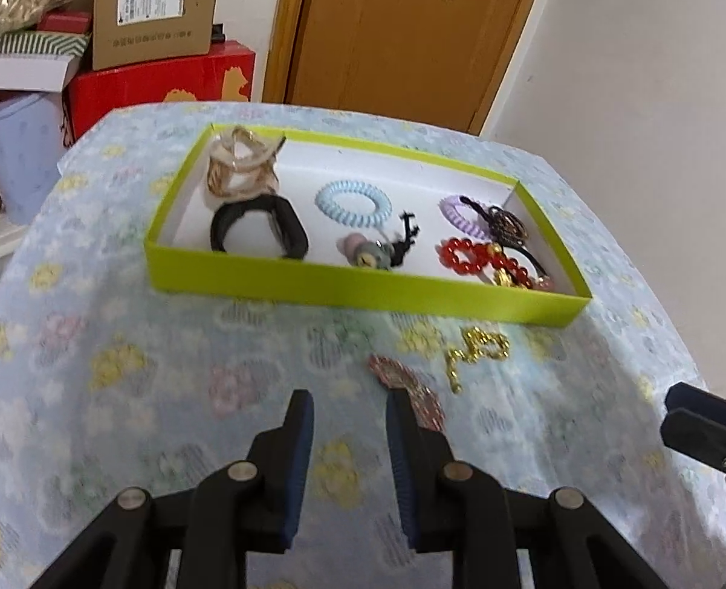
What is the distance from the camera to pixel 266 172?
0.219 metres

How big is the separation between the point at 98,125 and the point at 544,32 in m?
1.488

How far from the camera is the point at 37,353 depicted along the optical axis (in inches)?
5.20

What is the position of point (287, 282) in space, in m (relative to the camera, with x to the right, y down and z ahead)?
(-0.038, -0.006, 0.183)

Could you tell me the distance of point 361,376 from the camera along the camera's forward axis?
178 mm

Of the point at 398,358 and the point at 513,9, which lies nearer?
the point at 398,358

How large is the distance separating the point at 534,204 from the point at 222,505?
0.318 m

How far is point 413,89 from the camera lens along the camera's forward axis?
107.2 cm

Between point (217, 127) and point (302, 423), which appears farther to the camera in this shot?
point (217, 127)

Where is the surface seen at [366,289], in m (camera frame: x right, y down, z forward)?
(0.002, -0.003, 0.192)

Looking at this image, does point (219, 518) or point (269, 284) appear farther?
point (269, 284)

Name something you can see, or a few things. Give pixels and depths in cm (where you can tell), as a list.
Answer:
- black band [256, 231]
- blue bin [20, 155]
- pink rhinestone clip [392, 373]: 18.0 cm
- lime-green tray [353, 285]: 18.9 cm
- blue coil hair tie [353, 203]
- red bead bracelet [465, 256]

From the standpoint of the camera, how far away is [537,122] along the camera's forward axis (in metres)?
1.215

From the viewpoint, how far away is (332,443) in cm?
15.1

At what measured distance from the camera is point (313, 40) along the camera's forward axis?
78.7 cm

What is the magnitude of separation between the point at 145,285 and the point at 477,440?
0.193 meters

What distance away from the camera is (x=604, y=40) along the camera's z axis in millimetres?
840

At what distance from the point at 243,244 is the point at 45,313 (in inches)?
5.07
